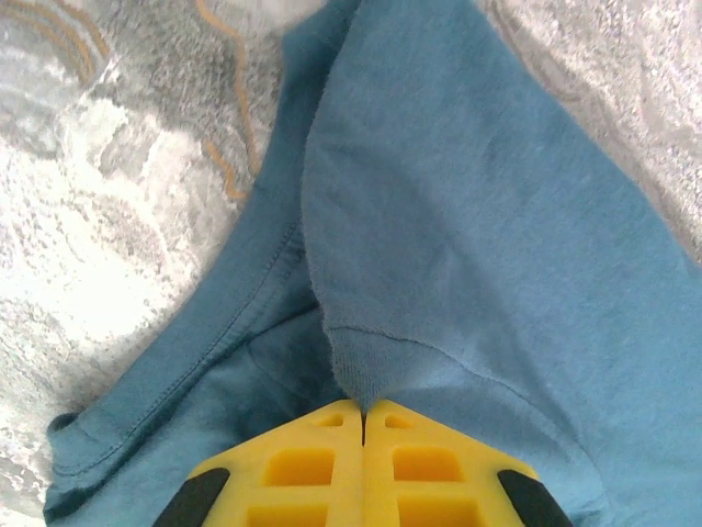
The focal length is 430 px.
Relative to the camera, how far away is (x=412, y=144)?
0.139 metres

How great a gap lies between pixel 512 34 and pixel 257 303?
127mm

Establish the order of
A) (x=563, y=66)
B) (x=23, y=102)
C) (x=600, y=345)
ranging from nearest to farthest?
(x=23, y=102)
(x=563, y=66)
(x=600, y=345)

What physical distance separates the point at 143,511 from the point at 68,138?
0.458 feet

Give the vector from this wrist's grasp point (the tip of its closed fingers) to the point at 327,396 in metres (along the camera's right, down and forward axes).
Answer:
(-0.013, 0.016, 0.073)

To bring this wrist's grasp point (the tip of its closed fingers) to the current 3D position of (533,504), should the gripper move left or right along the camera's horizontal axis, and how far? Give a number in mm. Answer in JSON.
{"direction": "right", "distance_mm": 21}

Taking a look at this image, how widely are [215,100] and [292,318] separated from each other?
7.8cm

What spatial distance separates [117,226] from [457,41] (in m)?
0.124

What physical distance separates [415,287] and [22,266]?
12.8cm

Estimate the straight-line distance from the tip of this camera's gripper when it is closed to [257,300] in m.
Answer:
0.075

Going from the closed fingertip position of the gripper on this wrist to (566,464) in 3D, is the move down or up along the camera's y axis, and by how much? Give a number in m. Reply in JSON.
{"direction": "down", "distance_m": 0.058}

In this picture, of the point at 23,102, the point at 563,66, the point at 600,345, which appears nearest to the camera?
the point at 23,102

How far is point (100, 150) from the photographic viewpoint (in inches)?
5.15

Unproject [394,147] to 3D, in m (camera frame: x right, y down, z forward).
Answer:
(0.012, -0.037, 0.138)

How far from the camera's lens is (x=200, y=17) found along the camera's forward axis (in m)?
0.123

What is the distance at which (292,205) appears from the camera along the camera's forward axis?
147 mm

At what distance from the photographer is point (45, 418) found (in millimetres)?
160

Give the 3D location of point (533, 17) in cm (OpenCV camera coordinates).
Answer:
(5.9, -8.2, 14.1)

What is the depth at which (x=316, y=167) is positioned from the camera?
133mm

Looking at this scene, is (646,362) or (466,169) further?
(646,362)

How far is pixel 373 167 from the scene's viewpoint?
0.138m

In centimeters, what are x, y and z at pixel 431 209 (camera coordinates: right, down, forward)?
(2.5, -1.9, 14.6)

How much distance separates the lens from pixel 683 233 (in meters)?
0.188

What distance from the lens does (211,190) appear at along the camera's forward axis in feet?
0.465

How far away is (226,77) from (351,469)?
4.58 inches

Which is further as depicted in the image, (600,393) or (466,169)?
(600,393)

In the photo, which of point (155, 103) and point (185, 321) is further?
point (185, 321)
